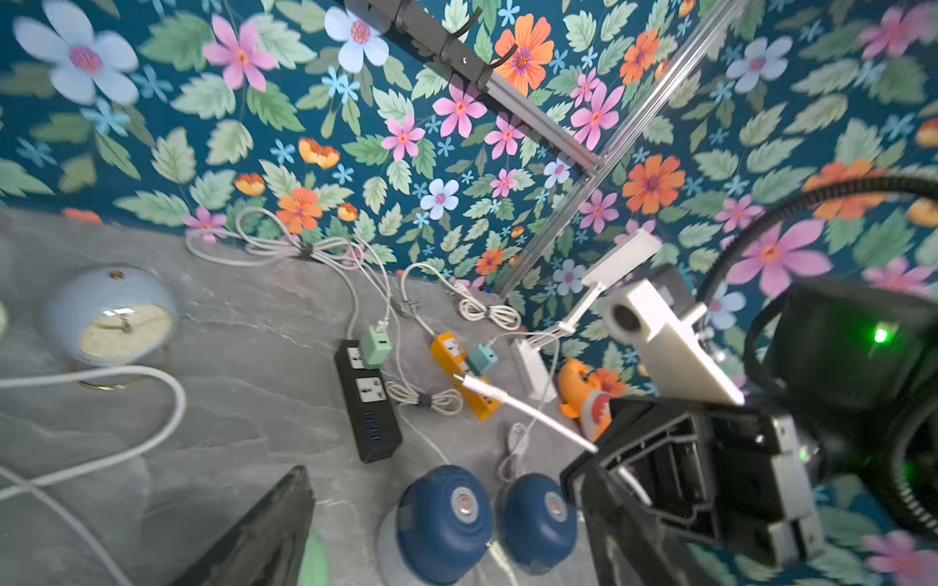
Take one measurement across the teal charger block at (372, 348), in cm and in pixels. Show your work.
Physical size ~ 4.9 cm
Opposite edges: (364, 362), (385, 331)
Size in the image = sqrt((385 - 364)**2 + (362 - 331)**2) = 37 px
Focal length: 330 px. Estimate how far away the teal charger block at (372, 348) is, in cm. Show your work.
Depth = focal length * physical size / size in the image = 330 * 4.9 / 37 = 43.7 cm
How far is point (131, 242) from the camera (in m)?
0.429
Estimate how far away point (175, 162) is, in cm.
44.3
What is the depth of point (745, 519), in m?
0.158
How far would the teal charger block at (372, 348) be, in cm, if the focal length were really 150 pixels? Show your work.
Depth = focal length * physical size / size in the image = 150 * 4.9 / 37 = 19.9 cm
